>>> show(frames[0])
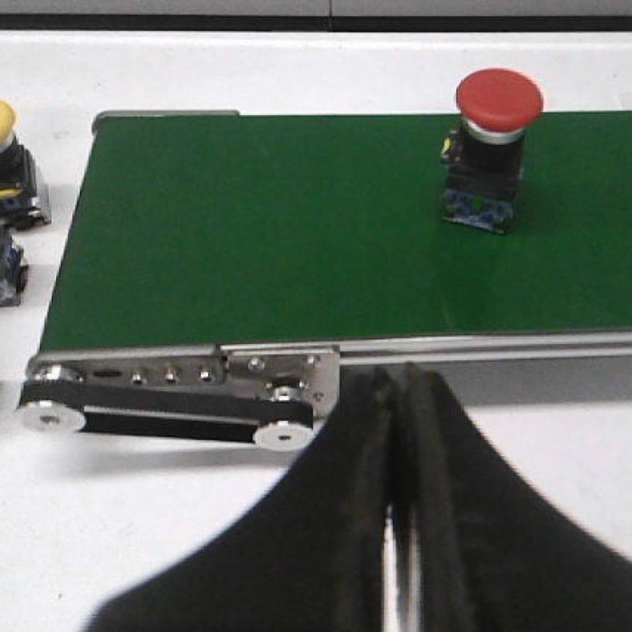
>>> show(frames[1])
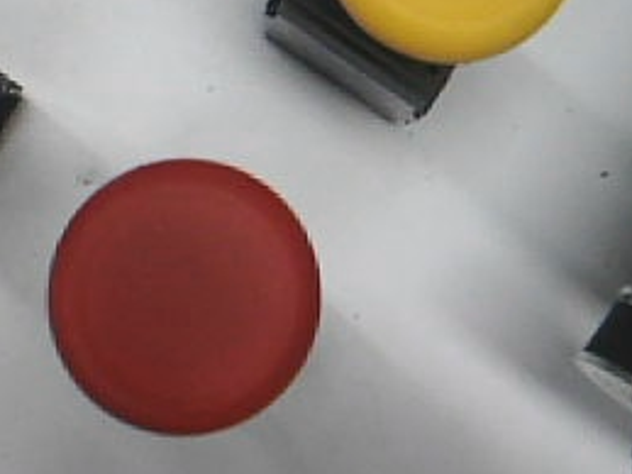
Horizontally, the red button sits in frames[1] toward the left.
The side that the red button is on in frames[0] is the right.
